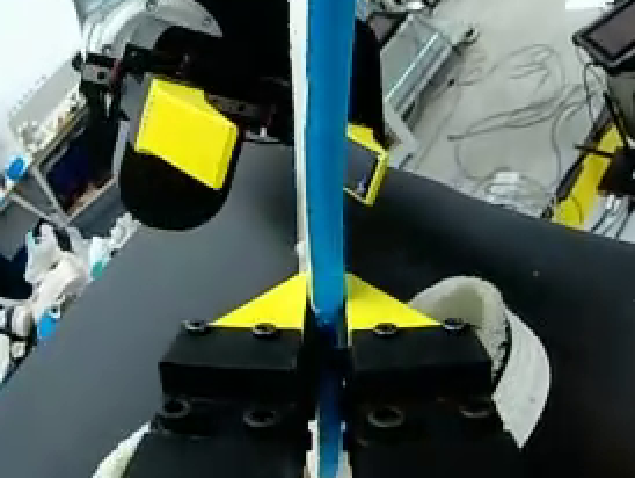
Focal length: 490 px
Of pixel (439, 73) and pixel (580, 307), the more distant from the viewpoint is pixel (439, 73).
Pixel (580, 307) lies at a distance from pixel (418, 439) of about 6.7 inches.
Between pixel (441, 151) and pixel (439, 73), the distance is 17.0 inches.
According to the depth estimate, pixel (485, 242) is 11.0 inches from the camera.
